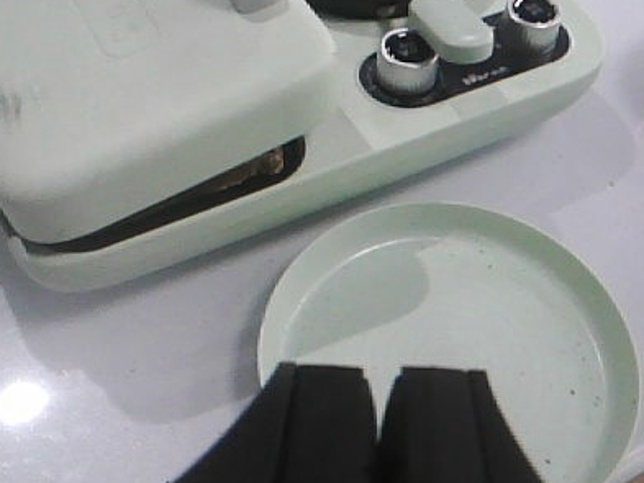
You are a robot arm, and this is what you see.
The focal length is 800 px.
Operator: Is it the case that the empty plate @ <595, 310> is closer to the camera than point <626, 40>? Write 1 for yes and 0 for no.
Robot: 1
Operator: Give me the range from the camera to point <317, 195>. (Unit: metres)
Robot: approx. 0.419 metres
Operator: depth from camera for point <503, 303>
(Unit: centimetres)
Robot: approx. 42.4 centimetres
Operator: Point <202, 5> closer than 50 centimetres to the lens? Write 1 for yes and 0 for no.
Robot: 1
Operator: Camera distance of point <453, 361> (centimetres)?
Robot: approx. 40.3 centimetres
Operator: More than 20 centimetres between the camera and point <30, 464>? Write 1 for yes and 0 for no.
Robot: 1
